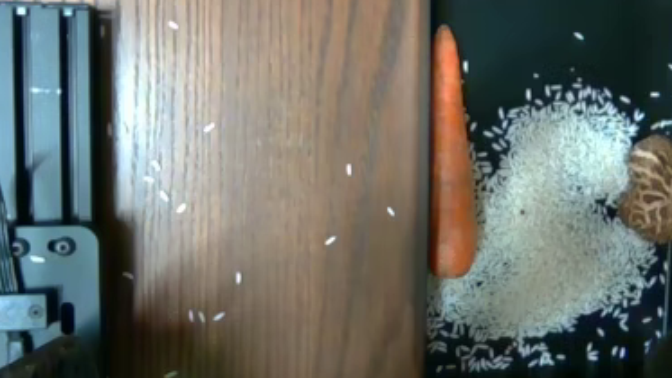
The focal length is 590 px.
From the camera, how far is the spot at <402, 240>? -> 13.2 in.
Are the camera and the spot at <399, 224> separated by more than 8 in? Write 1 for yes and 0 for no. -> 1
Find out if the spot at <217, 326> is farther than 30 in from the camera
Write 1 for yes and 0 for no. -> 0
